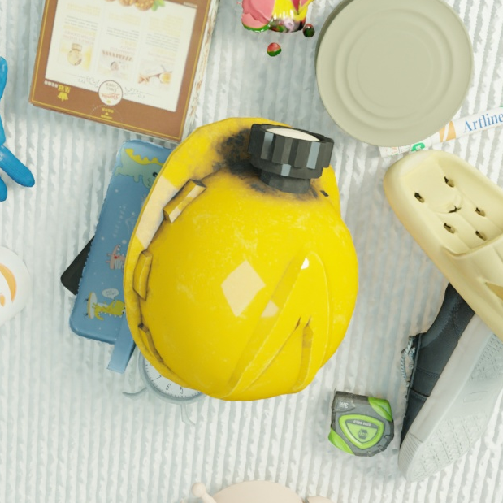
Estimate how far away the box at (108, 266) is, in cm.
68.4
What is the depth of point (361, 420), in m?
0.72
